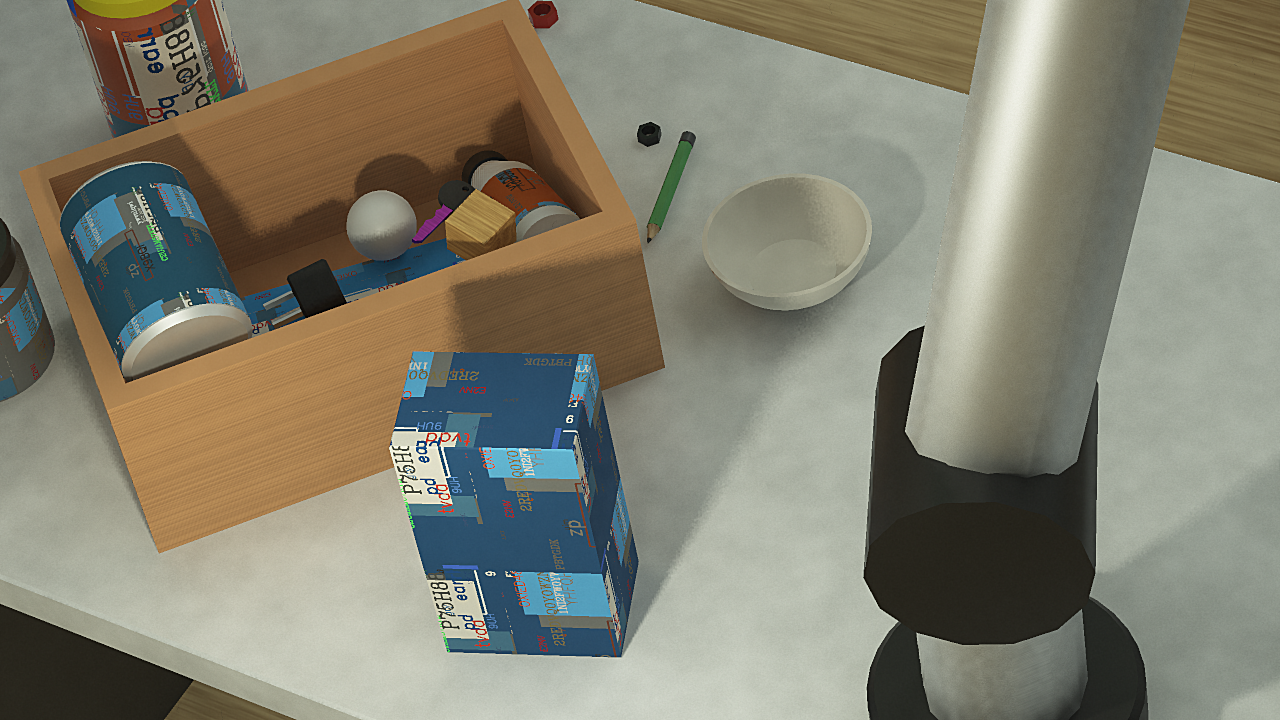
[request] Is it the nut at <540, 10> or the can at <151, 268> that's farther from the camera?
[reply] The nut.
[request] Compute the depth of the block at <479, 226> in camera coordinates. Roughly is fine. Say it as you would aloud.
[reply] Two hundred nine centimetres.
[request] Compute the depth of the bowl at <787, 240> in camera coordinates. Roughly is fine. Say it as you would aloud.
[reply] Two hundred twenty centimetres.
